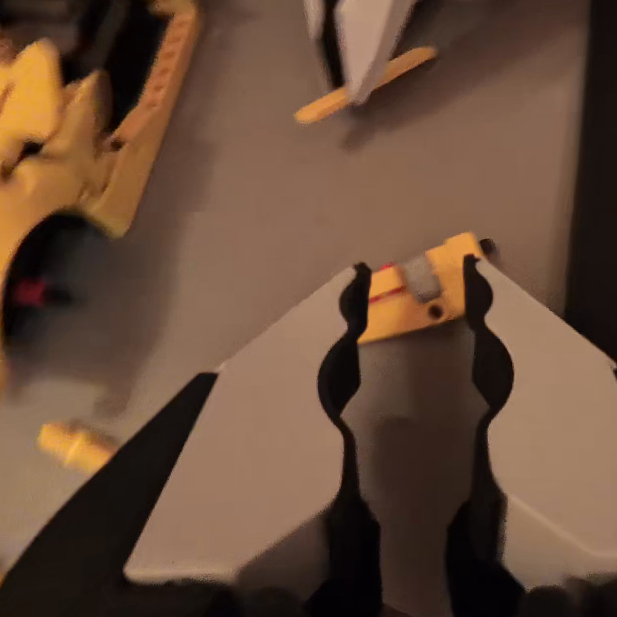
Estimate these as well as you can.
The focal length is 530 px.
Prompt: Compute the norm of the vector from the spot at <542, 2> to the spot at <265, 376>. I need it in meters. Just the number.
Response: 0.206

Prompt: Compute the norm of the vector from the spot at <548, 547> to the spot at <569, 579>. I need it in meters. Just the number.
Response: 0.004

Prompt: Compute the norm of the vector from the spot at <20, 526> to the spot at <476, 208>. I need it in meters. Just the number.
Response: 0.173

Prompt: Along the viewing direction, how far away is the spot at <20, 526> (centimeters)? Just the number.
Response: 17.7

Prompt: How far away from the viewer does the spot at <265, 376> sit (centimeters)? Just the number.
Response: 9.6

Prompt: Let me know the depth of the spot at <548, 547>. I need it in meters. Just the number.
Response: 0.061

